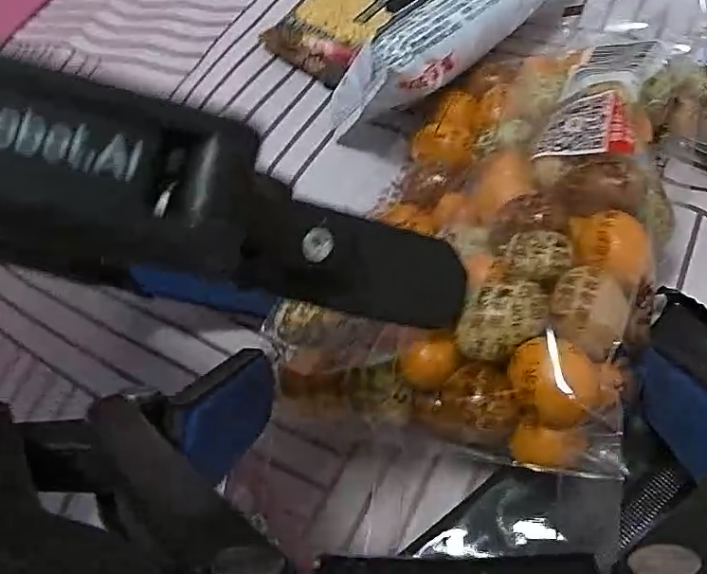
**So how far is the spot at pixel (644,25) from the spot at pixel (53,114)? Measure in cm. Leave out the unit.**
23

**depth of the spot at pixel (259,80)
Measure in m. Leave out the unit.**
0.27

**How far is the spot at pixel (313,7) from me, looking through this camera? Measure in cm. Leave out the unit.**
27

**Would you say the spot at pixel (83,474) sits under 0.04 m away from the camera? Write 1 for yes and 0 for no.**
0

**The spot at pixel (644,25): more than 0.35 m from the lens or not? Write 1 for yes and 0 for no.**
0

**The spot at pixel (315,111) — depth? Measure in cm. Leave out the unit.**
25

